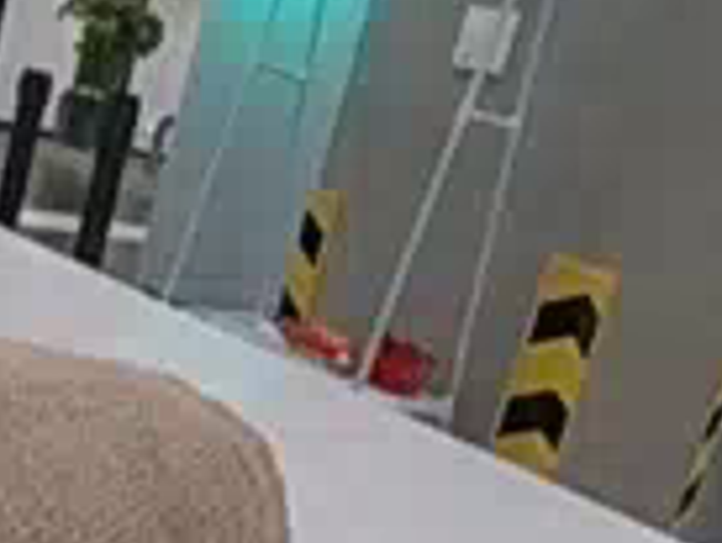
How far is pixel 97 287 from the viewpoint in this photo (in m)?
0.589

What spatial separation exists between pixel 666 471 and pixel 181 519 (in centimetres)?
266.5

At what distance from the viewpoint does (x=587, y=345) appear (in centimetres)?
225.4

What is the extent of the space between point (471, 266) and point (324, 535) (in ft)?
6.742

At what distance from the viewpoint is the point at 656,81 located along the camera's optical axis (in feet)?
7.235

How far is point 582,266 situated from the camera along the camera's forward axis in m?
2.244

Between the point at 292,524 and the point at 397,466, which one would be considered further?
the point at 397,466

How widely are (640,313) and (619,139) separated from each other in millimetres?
395

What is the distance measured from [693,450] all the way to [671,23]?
1.092m

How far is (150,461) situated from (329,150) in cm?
248.2

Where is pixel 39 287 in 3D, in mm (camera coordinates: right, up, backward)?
(-160, -8, -550)

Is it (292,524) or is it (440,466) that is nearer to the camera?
(292,524)

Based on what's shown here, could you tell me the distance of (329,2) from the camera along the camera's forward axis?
8.942ft

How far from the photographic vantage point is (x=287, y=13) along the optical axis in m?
2.820

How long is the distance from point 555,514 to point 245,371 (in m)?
0.150

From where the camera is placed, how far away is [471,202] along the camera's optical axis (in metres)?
2.393

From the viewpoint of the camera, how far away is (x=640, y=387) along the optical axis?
2.520 metres

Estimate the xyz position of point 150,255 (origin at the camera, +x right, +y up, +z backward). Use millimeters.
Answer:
(-573, 42, -3039)

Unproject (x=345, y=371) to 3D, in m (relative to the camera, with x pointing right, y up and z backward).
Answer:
(-0.040, -0.195, -2.244)

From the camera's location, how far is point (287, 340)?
2.357m
